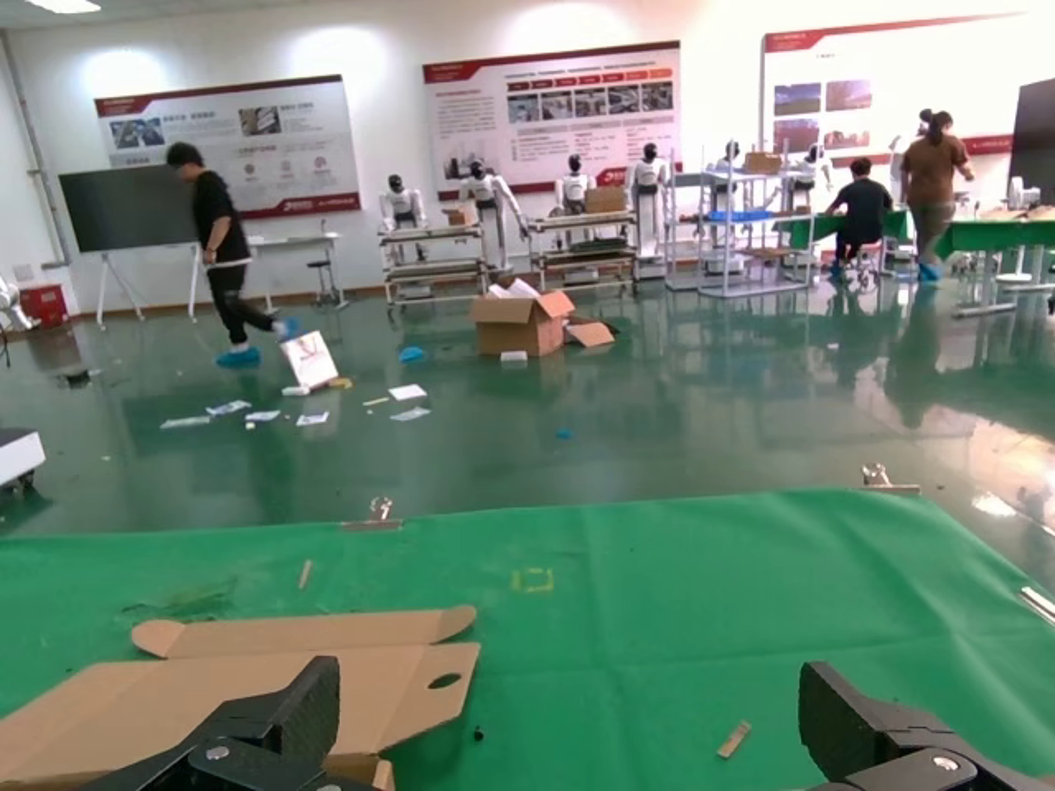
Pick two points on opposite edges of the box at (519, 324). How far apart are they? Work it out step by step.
True size ≈ 58.1 cm
Endpoints: (477, 326), (561, 324)
Size in the image = √((561 − 477)² + (326 − 324)²) = 84 px
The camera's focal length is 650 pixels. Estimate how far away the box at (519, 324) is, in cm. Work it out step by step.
Depth = focal length × true size ÷ size in the image = 650 × 58.1 ÷ 84 = 449.6 cm
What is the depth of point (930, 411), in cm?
324.4
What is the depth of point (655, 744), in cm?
42.8
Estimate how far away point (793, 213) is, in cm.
619.5
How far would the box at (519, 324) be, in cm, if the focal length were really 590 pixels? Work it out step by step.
Depth = focal length × true size ÷ size in the image = 590 × 58.1 ÷ 84 = 408.1 cm
